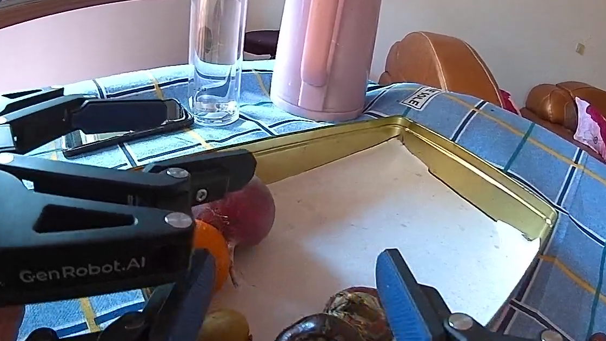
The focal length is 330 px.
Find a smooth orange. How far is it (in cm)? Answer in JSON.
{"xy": [207, 236], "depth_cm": 16.3}
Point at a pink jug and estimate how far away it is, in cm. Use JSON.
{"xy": [331, 14], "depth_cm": 32.0}
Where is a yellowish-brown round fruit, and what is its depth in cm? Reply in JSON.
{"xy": [222, 339], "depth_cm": 13.9}
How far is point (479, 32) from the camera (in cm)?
205.8
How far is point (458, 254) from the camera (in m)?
0.231
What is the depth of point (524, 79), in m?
2.110
